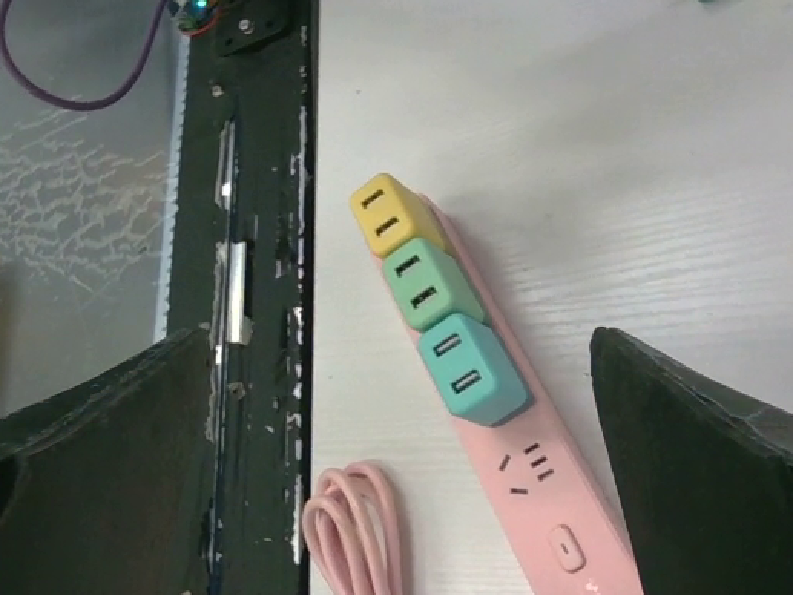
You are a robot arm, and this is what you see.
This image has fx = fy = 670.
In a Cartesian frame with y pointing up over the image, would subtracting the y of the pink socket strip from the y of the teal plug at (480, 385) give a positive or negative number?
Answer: Positive
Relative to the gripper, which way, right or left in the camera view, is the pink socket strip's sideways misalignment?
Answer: Right
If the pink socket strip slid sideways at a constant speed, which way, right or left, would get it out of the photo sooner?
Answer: Right
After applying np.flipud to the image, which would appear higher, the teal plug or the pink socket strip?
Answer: The pink socket strip
